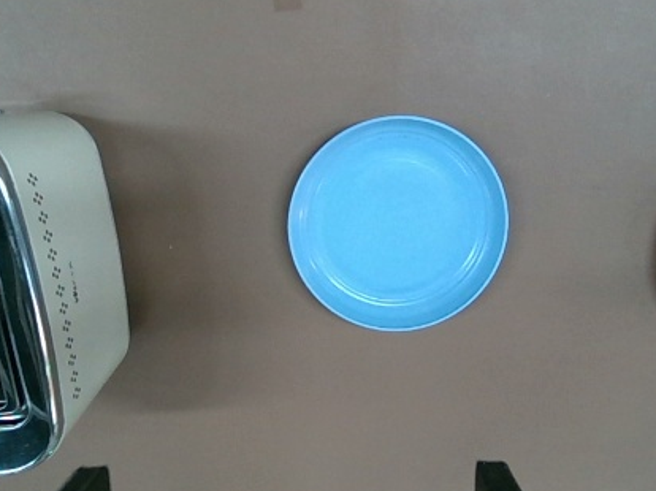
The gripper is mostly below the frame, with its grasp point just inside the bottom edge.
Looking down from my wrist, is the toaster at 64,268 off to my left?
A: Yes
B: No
A
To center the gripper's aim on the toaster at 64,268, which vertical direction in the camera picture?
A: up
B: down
A
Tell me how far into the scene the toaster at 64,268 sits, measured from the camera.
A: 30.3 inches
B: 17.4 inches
B
